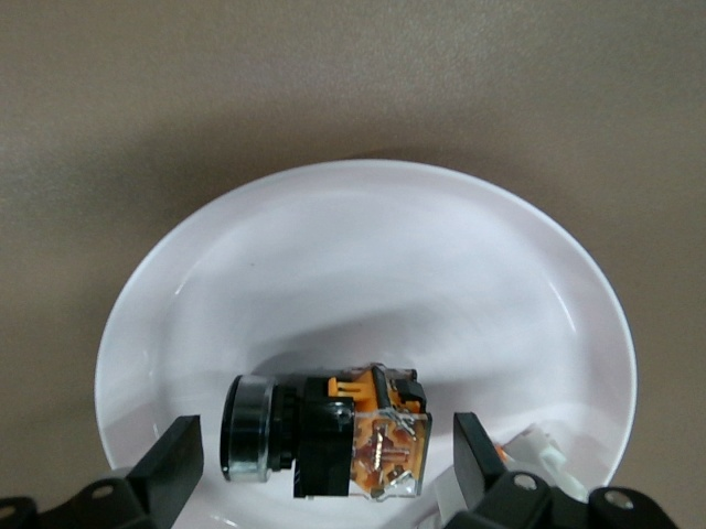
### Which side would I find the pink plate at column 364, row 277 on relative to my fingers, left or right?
right

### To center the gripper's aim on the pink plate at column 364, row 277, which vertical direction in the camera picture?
up

